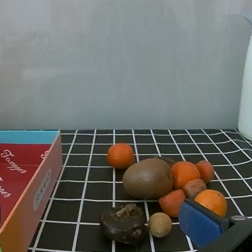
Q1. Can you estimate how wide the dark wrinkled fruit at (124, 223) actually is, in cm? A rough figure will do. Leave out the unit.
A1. 4

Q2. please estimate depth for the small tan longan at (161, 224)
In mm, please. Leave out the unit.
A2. 253

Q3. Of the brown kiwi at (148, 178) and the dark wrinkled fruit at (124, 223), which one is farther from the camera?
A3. brown kiwi

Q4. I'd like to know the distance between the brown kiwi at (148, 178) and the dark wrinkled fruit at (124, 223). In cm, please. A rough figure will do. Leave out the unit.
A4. 7

